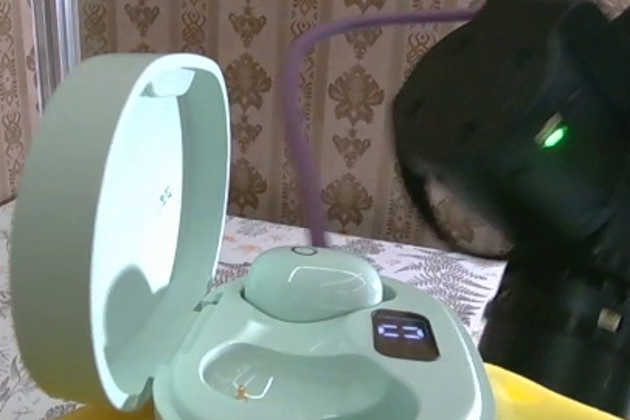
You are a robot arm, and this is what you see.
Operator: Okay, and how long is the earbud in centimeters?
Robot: That's around 2.0 centimeters.
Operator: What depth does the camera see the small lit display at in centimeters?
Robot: It's roughly 8.0 centimeters from the lens.
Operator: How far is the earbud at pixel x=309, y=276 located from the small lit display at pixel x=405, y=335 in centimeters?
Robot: Somewhere around 1.7 centimeters.
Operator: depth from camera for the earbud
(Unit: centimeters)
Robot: Its depth is about 8.9 centimeters.
